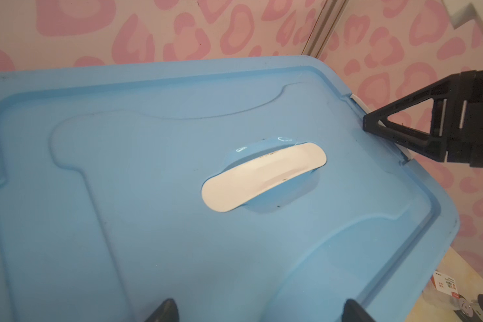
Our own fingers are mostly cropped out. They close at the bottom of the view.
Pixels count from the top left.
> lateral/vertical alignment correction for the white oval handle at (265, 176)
0.7 centimeters right, then 2.5 centimeters up
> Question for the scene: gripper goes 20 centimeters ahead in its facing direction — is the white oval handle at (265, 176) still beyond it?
No
